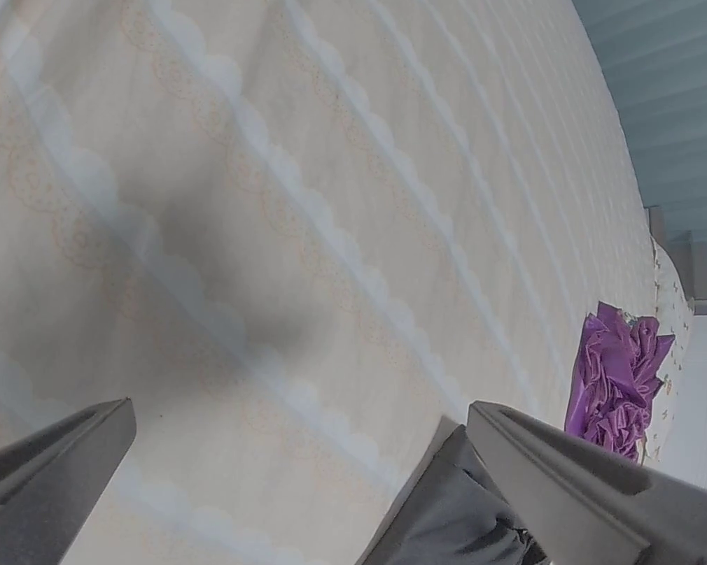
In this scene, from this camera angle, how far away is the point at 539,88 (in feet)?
1.421

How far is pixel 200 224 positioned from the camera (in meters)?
0.144

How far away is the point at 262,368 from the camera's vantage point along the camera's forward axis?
0.544 feet

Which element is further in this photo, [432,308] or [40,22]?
[432,308]

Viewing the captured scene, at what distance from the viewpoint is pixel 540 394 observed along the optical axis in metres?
0.396

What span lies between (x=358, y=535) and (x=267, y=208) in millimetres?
206

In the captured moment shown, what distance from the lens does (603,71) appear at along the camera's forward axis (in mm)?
1139

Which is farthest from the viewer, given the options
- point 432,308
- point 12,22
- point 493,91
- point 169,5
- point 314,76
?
point 493,91

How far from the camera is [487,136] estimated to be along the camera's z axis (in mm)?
312

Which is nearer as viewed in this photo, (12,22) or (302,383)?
(12,22)

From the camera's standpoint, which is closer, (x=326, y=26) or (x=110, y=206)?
(x=110, y=206)

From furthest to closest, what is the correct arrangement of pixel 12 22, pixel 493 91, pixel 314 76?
pixel 493 91
pixel 314 76
pixel 12 22

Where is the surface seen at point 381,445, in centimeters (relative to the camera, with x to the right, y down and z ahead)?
(1.9, 10.1, 22.0)

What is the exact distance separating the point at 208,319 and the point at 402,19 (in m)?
0.258

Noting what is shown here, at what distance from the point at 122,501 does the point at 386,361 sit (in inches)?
6.14

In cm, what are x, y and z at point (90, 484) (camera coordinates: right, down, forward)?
(-5.8, 4.9, 6.5)

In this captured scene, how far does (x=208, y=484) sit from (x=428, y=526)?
155 millimetres

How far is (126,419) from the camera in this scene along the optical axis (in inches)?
3.27

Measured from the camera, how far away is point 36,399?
10.0cm

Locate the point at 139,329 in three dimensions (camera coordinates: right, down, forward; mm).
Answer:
(-83, 21, 127)

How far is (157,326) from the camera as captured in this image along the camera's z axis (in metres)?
0.133

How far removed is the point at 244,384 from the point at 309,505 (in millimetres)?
85

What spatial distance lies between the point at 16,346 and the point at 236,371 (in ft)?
0.298
